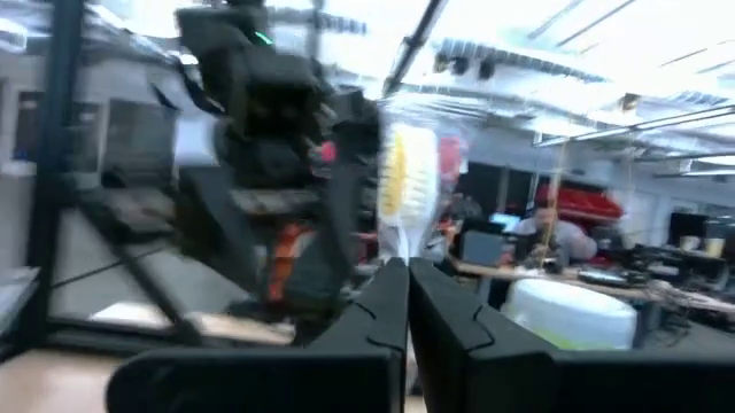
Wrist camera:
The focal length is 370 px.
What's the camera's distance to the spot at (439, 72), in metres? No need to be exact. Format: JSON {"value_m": 4.2}
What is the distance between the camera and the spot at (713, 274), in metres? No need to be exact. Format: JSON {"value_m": 4.2}
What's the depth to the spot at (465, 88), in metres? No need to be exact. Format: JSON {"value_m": 4.3}
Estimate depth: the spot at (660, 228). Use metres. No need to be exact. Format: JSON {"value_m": 4.5}
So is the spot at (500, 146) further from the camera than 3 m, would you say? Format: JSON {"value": true}
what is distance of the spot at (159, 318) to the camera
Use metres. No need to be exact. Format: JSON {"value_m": 0.6}
